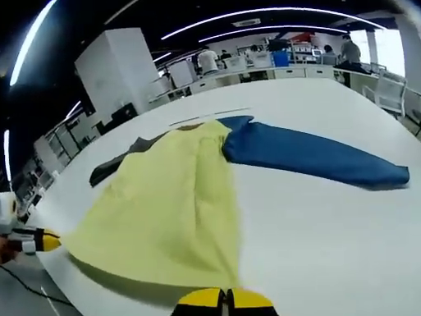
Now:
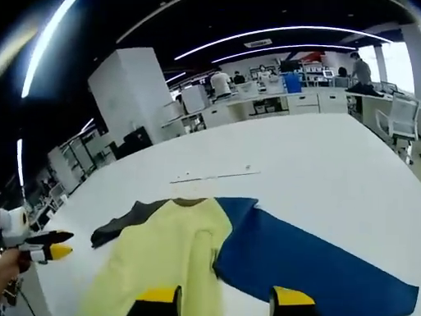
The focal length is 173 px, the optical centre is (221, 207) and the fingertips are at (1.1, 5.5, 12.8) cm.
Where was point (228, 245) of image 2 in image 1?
[232, 140]
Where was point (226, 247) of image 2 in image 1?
[230, 141]
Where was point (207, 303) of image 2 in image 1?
[217, 181]
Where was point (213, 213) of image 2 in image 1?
[215, 127]
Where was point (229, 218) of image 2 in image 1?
[229, 127]
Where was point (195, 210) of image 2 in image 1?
[197, 130]
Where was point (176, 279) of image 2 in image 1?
[184, 175]
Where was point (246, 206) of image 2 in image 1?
[243, 120]
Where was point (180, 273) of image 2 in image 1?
[188, 169]
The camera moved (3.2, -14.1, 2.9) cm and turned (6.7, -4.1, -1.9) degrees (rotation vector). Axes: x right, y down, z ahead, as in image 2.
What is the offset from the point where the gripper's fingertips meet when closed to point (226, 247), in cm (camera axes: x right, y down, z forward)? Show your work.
Same point in image 1: (230, 141)
Lens distortion: small
With the camera's turn undone = (230, 141) rotated by (-6.7, 4.1, 1.9) degrees = (244, 163)
Parallax in y = 163 - 247 = -84 px
Pixels from centre = 163 - 207 = -44 px
Depth = (focal length * move down - pixels from centre * move ahead) / parallax = (173 * (-14.1) - (-44) * 2.9) / (-84) = (-2439.3 - (-127.6)) / (-84) = -2311.7 / (-84) = 27.5 cm
Right of the camera = (x - centre x) * depth / focal length = (226 - 221) * 27.5 / 173 = 0.8 cm
Down from the camera = (y - centre y) * depth / focal length = (247 - 207) * 27.5 / 173 = 6.4 cm
Offset = (right, down, depth) - fingertips = (0.8, 6.4, 27.5) - (1.1, 5.5, 12.8) = (-0.3, 0.9, 14.7) cm
Would closing now pinch that exact spot? no
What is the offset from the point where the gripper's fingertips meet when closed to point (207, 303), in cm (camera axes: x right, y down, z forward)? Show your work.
Same point in image 1: (217, 181)
Lens distortion: too large to triangulate
Estimated depth: about 20.6 cm
Right of the camera: about -1.9 cm
Down from the camera: about 12.7 cm
Offset = (right, down, depth) - fingertips = (-1.9, 12.7, 20.6) - (1.1, 5.5, 12.8) = (-3.0, 7.2, 7.8) cm
Would closing now pinch that exact spot? no
